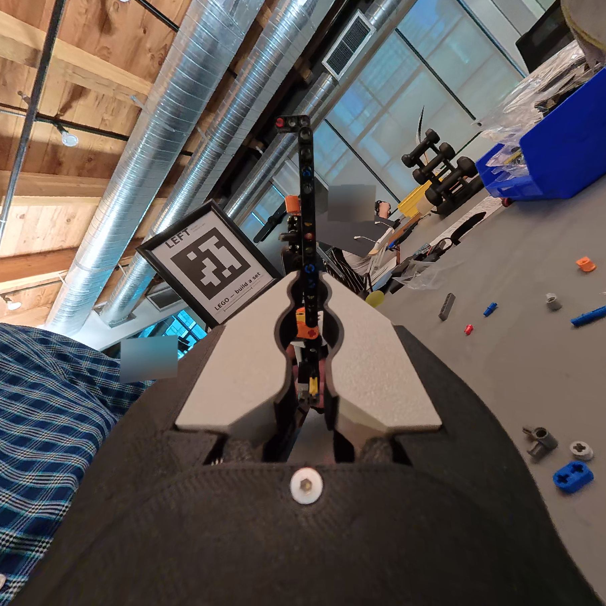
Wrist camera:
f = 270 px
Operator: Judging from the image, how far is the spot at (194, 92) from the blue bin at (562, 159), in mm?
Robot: 3086 millimetres.
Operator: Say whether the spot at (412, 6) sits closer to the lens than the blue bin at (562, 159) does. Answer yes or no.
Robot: No.
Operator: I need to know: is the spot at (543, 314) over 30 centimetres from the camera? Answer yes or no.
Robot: No.
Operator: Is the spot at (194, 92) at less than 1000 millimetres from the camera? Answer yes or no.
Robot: No.
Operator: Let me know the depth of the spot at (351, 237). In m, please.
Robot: 1.011 metres.
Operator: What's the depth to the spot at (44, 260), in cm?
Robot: 347.0 centimetres.
